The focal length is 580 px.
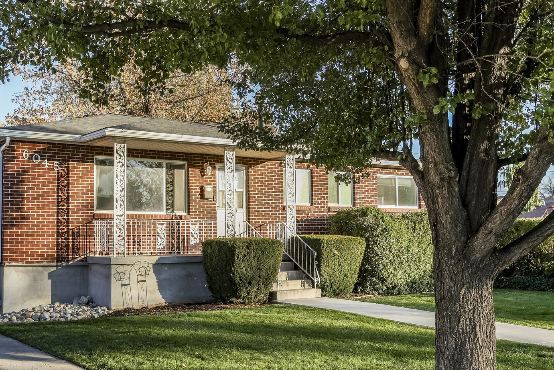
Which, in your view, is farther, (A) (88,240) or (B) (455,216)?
(A) (88,240)

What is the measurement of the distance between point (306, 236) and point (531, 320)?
573cm

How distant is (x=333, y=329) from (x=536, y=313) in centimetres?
502

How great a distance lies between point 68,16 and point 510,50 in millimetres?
4199

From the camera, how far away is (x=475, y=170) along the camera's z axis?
206 inches

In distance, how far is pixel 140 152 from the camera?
14.5 metres

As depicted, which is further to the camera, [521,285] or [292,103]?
[521,285]

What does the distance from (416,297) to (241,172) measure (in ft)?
18.9

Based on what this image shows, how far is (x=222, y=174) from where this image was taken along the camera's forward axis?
15.9 meters

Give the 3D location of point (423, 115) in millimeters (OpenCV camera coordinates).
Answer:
(1210, -575, 4810)

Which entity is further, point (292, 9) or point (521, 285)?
point (521, 285)

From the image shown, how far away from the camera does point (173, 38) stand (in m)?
6.06

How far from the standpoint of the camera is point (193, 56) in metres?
5.52

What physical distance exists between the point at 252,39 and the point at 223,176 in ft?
34.8

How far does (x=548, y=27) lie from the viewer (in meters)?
5.73

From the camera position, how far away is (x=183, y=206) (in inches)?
595

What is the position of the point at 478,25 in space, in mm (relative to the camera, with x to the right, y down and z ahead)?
(1963, -1548, 5720)

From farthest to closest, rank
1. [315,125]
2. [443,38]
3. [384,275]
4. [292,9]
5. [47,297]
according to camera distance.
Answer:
[384,275] > [47,297] > [315,125] > [443,38] > [292,9]

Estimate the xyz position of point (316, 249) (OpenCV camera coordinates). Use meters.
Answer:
(0.98, 1.60, 14.41)

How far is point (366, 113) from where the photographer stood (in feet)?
21.7

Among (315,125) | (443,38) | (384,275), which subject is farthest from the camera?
(384,275)

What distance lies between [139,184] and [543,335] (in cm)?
963

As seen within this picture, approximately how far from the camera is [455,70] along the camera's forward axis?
5.83 meters
